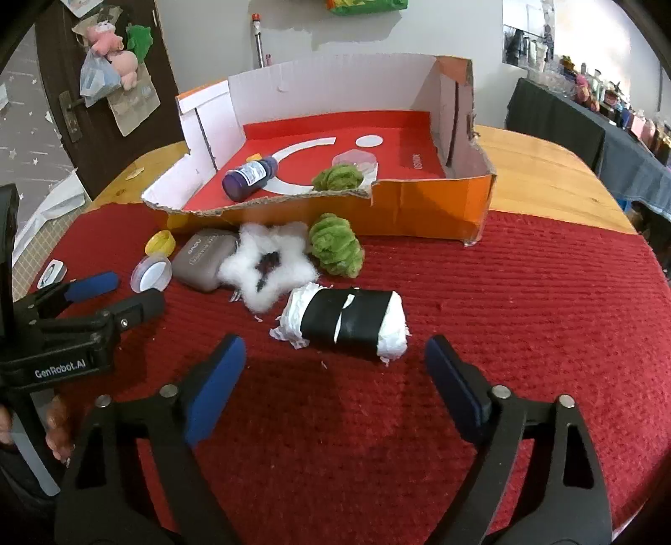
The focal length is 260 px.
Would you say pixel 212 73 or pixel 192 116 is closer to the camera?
pixel 192 116

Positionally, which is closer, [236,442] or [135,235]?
[236,442]

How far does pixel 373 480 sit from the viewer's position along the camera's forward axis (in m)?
0.084

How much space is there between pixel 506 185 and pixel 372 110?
185mm

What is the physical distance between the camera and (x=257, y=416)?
109 mm

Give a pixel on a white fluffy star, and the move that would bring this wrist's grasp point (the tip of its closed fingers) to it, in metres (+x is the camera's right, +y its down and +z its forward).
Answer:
(268, 268), offset (-0.042, -0.036, 0.032)

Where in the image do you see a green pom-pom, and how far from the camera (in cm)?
(337, 245), 13.9 cm

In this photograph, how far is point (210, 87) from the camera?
23.6cm

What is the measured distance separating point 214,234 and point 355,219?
102 millimetres

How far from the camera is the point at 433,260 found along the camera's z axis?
0.158 m

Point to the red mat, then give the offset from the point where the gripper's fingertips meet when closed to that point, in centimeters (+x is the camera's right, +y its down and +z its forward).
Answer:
(524,314), offset (11.4, -0.8, -0.6)

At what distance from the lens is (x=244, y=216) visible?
15.8cm

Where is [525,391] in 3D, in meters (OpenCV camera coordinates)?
(0.100, 0.064, 0.095)

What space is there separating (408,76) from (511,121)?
44.69 inches

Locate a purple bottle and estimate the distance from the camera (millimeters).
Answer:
[249,176], 212 millimeters

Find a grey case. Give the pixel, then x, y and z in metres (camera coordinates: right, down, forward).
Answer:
[201, 260], at (-0.089, -0.005, 0.159)

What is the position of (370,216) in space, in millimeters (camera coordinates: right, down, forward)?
(22, -31, 150)

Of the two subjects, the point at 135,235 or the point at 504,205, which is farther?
the point at 135,235

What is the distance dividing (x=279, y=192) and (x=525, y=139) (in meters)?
0.397

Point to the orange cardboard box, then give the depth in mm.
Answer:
(419, 209), 141 mm

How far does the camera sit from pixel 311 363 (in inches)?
4.94

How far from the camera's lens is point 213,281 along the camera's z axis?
0.510 ft

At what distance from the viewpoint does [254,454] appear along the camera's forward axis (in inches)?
3.80
